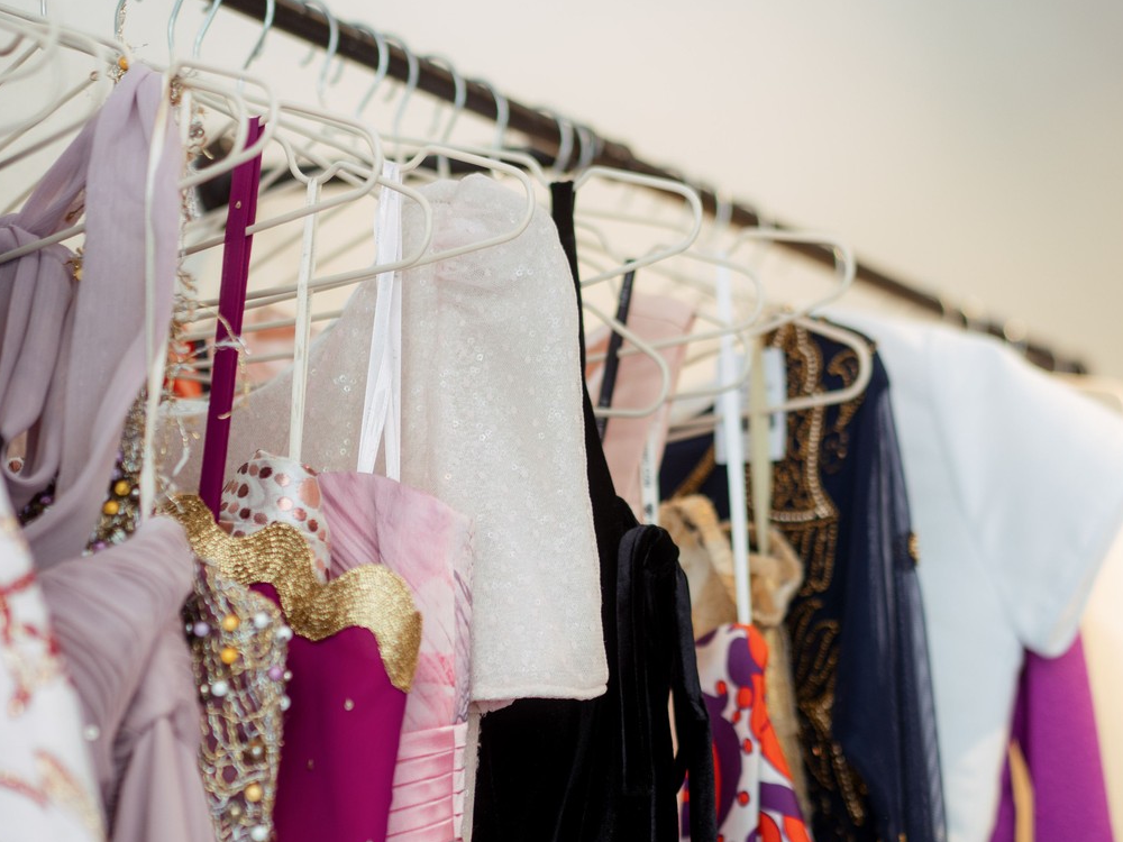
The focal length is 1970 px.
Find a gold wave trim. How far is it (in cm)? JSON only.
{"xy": [306, 589], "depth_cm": 114.0}
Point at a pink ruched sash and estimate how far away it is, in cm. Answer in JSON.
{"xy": [429, 790], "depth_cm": 117.0}
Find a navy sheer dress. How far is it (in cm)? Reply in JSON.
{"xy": [864, 708], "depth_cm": 155.2}
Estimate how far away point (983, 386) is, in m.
1.755
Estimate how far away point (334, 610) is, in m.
1.137
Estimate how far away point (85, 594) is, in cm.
97.0
